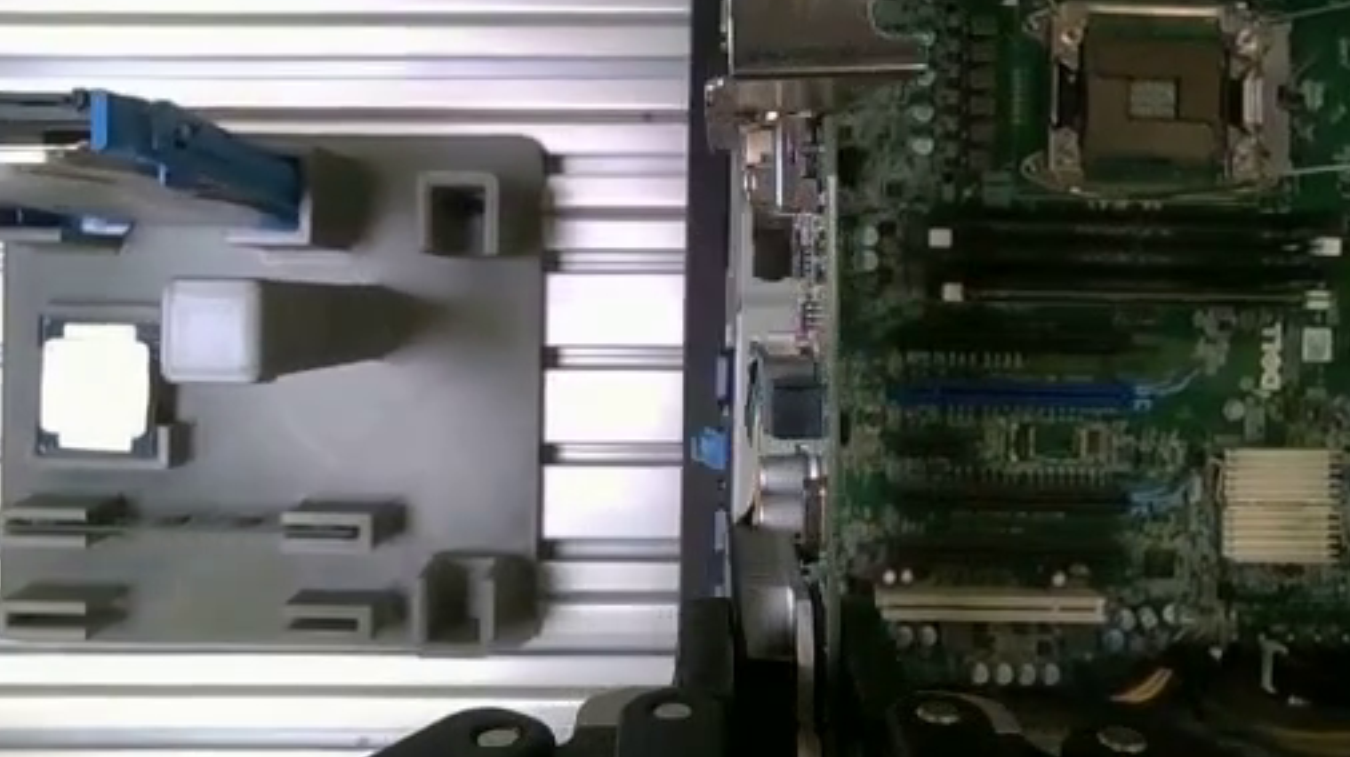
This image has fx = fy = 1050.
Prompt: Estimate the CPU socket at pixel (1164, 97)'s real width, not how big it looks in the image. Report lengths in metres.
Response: The CPU socket at pixel (1164, 97): about 0.085 m.

